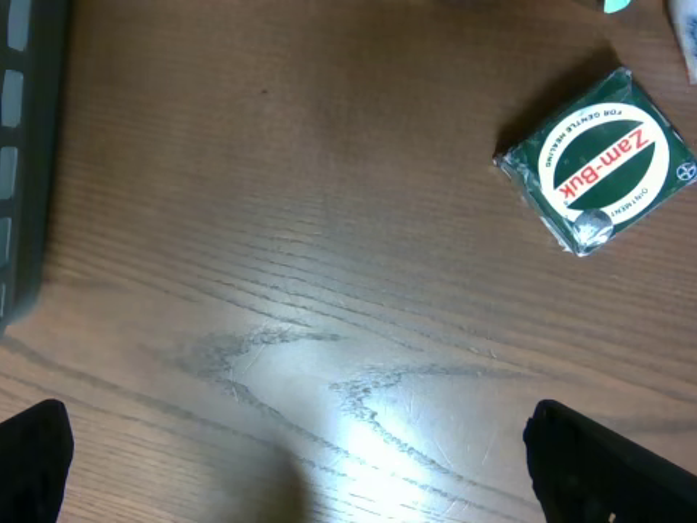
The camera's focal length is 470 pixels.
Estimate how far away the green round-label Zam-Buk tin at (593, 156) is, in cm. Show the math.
Real span ≈ 6.1 cm
Edge pixels: (562, 112), (639, 219)
Apparent span = √((639 − 562)² + (219 − 112)²) = 132 px
Distance from the camera = focal length × real span ÷ apparent span = 470 × 6.1 ÷ 132 = 21.7 cm
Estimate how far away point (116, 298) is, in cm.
29.6
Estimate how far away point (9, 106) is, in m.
0.23
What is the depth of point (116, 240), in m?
0.29
